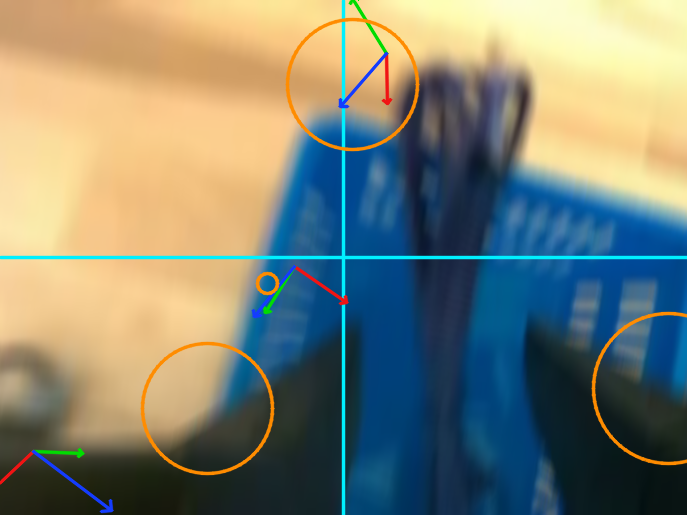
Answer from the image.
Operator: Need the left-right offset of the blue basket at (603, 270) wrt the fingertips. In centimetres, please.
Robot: Right: 5.7 cm.
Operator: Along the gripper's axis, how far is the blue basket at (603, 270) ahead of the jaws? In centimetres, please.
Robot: About 5.7 cm.
